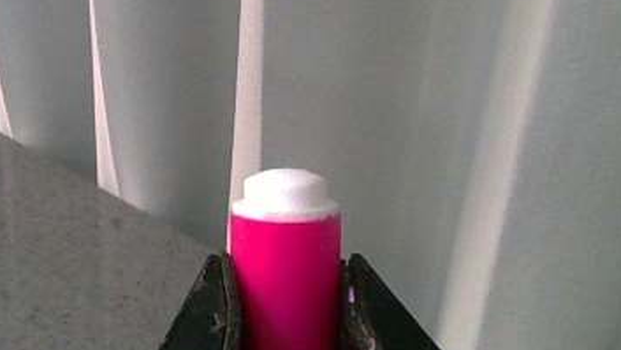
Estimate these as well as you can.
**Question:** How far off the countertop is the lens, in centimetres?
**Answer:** The lens's height over the countertop is 30.9 cm.

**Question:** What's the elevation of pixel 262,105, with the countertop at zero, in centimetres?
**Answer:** Relative to the countertop, the height of pixel 262,105 is 13.6 cm.

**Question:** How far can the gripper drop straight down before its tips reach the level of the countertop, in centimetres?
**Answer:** To bring its tips level with the countertop, the hand must descend 24.6 cm.

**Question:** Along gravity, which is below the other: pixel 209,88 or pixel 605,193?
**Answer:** The one that's lower is pixel 209,88.

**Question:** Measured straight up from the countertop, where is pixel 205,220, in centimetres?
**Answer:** Measured up from the countertop, pixel 205,220 is at 0.0 cm.

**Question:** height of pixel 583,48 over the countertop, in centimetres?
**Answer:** Measured up from the countertop, pixel 583,48 is at 21.4 cm.

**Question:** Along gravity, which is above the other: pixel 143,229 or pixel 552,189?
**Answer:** The one that's higher is pixel 552,189.

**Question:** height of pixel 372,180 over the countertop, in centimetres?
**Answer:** Relative to the countertop, the height of pixel 372,180 is 8.3 cm.

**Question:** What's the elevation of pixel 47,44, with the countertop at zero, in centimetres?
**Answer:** Pixel 47,44 is 10.9 cm above the countertop.

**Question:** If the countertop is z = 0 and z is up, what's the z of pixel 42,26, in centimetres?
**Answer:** Measured up from the countertop, pixel 42,26 is at 12.5 cm.

